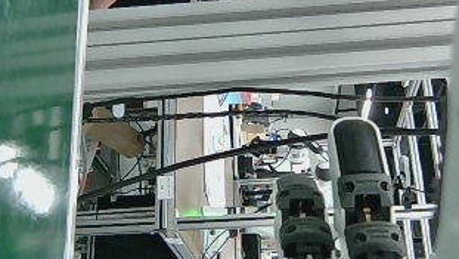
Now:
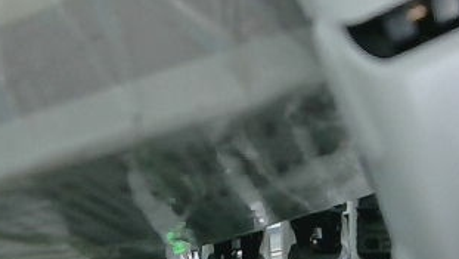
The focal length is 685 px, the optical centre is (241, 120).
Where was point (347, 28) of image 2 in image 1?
moved
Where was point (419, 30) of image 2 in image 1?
moved
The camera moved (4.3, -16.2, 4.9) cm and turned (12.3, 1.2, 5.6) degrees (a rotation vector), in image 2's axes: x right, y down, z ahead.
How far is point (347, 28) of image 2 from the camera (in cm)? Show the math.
Same point in image 1: it moved, so can't triangulate
Depth by eye: about 7.5 cm
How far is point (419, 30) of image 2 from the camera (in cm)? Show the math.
Same point in image 1: it moved, so can't triangulate
Depth by eye: about 7.3 cm
